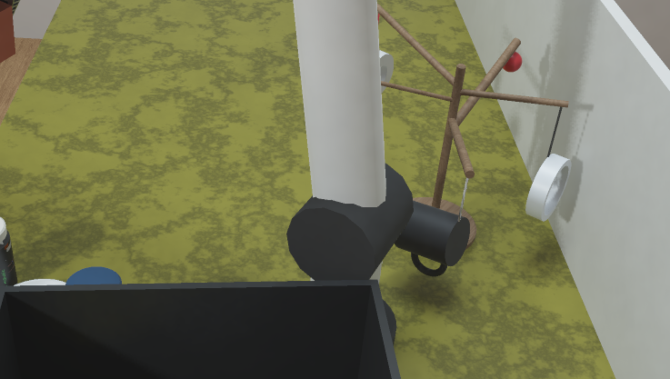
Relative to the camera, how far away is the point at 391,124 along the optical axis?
1.573m

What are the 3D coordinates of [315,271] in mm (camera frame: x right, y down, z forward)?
(-23, 93, 994)

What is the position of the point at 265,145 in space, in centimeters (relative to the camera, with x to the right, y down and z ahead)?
(-11.9, -7.4, 148.2)

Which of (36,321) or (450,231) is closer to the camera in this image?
(36,321)

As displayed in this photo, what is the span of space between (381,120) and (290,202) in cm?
45.1

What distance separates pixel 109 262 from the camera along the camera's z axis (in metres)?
1.206

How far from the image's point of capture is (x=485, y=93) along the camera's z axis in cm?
117.6

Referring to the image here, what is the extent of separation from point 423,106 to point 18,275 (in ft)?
2.626

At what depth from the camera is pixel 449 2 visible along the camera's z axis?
2.065 m

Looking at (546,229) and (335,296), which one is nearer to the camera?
(335,296)

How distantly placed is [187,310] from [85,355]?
130 millimetres

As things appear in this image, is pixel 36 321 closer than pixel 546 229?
Yes

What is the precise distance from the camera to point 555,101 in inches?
45.34

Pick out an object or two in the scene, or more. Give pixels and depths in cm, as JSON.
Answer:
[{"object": "ball", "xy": [513, 63], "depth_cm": 130.9}, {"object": "mug", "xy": [435, 237], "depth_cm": 111.9}]

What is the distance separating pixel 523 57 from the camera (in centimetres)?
153.0

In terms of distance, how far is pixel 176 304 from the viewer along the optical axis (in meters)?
0.936

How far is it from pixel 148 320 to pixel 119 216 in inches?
14.93

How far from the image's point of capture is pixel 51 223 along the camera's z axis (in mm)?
1265
